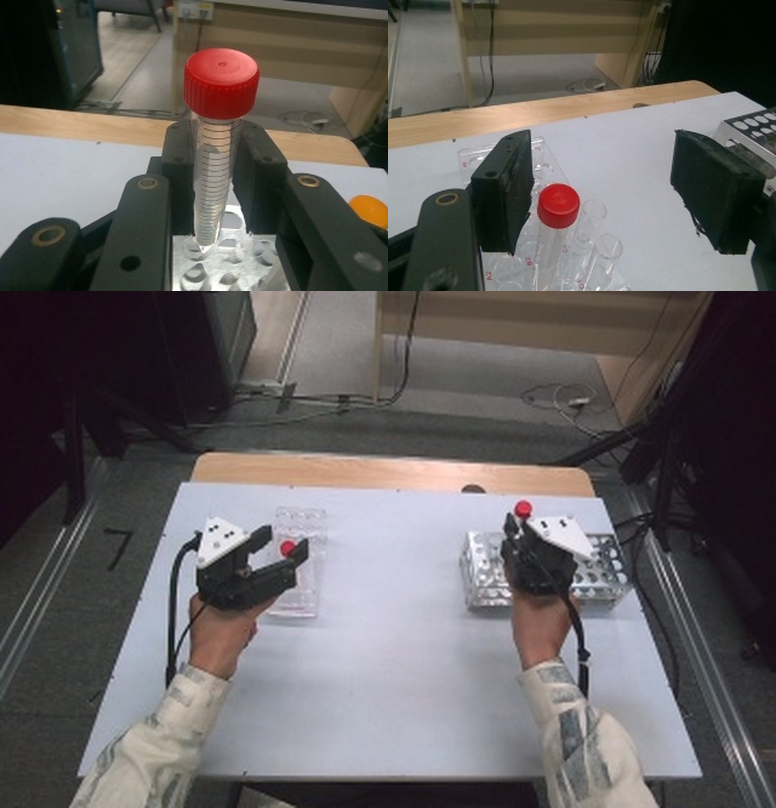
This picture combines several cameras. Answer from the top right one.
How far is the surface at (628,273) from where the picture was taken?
0.24 meters
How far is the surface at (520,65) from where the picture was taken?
2.18 meters
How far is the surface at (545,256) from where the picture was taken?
0.16 meters
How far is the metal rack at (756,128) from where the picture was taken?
0.33 meters
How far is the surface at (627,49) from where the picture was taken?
1.75 meters
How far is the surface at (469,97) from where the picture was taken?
1.54 meters
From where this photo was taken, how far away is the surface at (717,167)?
0.08 meters
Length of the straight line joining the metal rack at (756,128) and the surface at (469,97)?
1.52 meters
